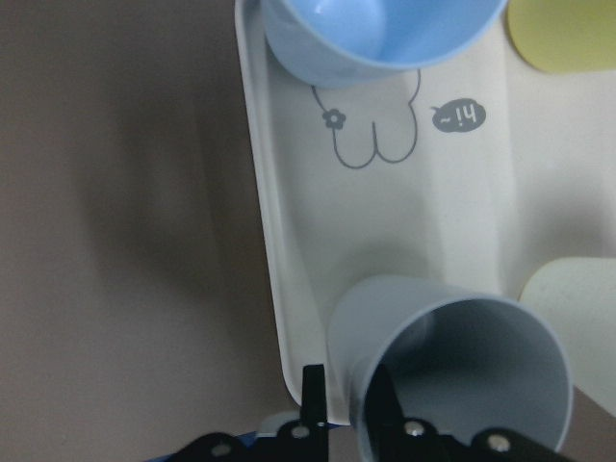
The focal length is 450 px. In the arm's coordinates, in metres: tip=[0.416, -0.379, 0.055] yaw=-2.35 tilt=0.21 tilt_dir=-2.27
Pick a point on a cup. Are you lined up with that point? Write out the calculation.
Cup: pixel (362, 40)
Spot straight below the gripper: (345, 392)
Error right in the image ~ 0.026 m
Error up in the image ~ 0.139 m
Image right, in the arm's axes = (cos(yaw), sin(yaw)) = (cos(-2.35), sin(-2.35)) = (-0.703, -0.711)
Image up, in the arm's axes = (-sin(yaw), cos(yaw)) = (0.711, -0.703)
Move = error right * image right + error up * image up = 0.026 * (-0.703, -0.711) + 0.139 * (0.711, -0.703) = (0.081, -0.116) m
New position = tip + move = (0.416, -0.379) + (0.081, -0.116) = (0.497, -0.495) m
Distance to move = sqrt(0.081**2 + (-0.116)**2) = 0.141 m
Lined up (within 0.02 m)? 0.141 >= 0.02, so no
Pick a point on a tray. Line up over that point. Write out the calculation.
Tray: pixel (449, 172)
Spot straight below the gripper: (345, 392)
Error right in the image ~ 0.072 m
Error up in the image ~ 0.079 m
Image right, in the arm's axes = (cos(yaw), sin(yaw)) = (cos(-2.35), sin(-2.35)) = (-0.703, -0.711)
Image up, in the arm's axes = (-sin(yaw), cos(yaw)) = (0.711, -0.703)
Move = error right * image right + error up * image up = 0.072 * (-0.703, -0.711) + 0.079 * (0.711, -0.703) = (0.006, -0.107) m
New position = tip + move = (0.416, -0.379) + (0.006, -0.107) = (0.422, -0.486) m
Distance to move = sqrt(0.006**2 + (-0.107)**2) = 0.107 m
Lined up to begin with (within 0.02 m)? 0.107 >= 0.02, so no
